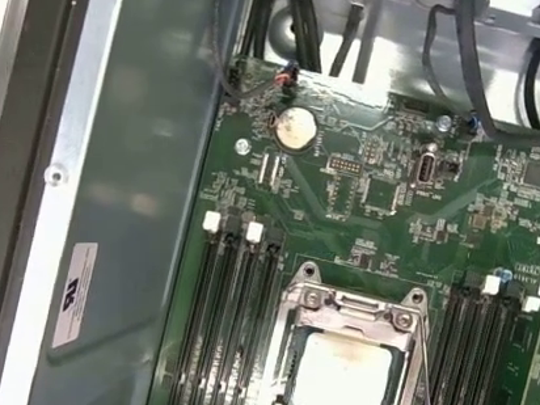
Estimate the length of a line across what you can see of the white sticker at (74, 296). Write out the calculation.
Real size ≈ 3.1 cm
Edges: (64, 343), (86, 242)
Size in pixels = √((86 - 64)² + (343 - 242)²) = 103 px
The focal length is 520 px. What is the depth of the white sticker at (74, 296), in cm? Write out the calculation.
Distance from the camera = focal length · real size / size in pixels = 520 · 3.1 / 103 = 15.7 cm
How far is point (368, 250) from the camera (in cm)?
26.5
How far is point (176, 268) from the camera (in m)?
0.26
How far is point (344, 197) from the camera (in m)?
0.26
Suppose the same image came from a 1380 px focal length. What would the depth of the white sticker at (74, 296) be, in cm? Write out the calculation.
Distance from the camera = focal length · real size / size in pixels = 1380 · 3.1 / 103 = 41.5 cm
